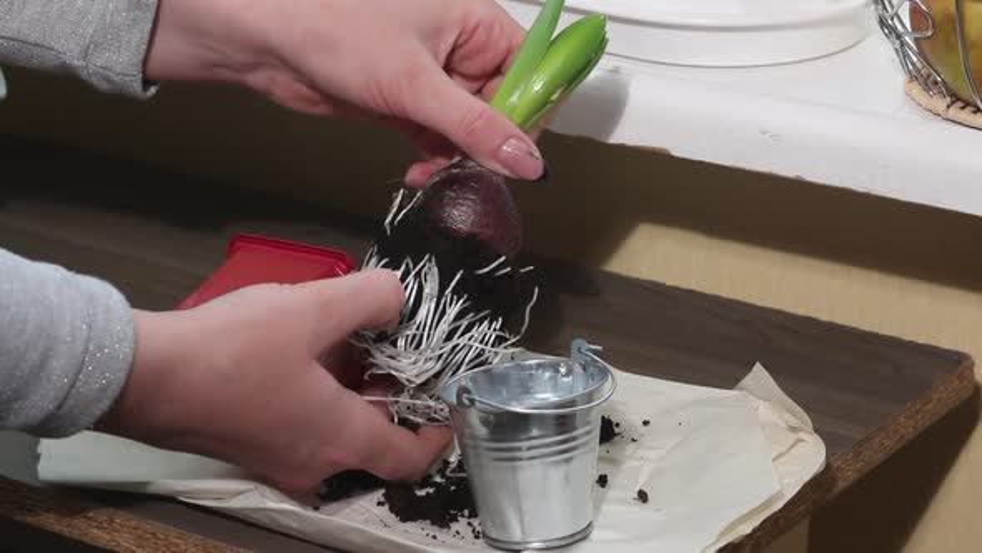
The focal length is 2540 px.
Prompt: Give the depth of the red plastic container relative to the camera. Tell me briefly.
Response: About 39.1 inches from the camera.

